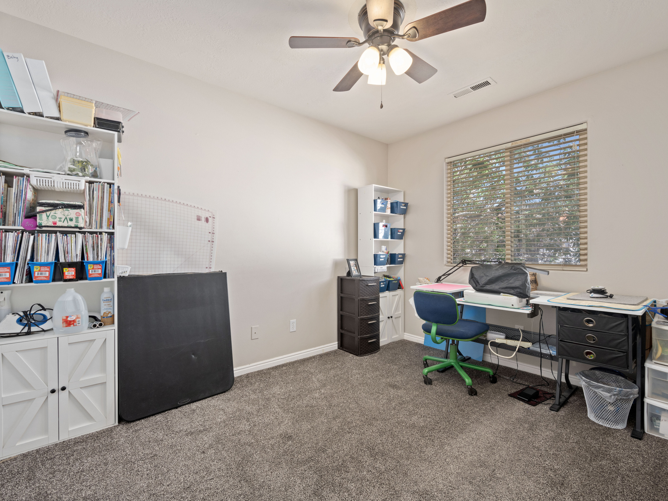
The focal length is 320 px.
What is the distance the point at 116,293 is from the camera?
6.73 feet

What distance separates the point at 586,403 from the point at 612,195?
1.61m

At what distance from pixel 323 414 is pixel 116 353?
1425mm

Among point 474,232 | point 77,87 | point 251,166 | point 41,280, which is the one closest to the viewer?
point 41,280

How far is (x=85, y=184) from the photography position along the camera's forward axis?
1896 millimetres

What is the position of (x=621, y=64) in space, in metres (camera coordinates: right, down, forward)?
(2.25, -1.46, 2.60)

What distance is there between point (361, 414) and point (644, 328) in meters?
2.06

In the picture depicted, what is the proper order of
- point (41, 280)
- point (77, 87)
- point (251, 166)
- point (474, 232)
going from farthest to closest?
1. point (474, 232)
2. point (251, 166)
3. point (77, 87)
4. point (41, 280)

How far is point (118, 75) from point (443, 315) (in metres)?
3.09

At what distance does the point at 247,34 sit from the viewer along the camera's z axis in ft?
7.04

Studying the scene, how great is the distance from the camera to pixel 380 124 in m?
3.67

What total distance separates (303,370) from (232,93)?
2649 mm

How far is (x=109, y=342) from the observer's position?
1980 millimetres

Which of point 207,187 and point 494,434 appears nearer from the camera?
point 494,434

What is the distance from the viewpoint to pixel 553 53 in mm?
2405

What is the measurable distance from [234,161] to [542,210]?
2.86 meters

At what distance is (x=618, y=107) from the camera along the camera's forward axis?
2.62m

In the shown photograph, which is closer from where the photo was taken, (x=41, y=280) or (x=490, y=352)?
(x=41, y=280)

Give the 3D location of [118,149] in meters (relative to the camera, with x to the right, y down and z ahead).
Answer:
(-1.56, -0.73, 2.24)

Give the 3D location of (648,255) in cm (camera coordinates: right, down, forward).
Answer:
(236, 4, 250)

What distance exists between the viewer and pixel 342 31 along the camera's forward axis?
2162 mm

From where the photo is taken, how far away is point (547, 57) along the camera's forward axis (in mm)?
2458

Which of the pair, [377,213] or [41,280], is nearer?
[41,280]
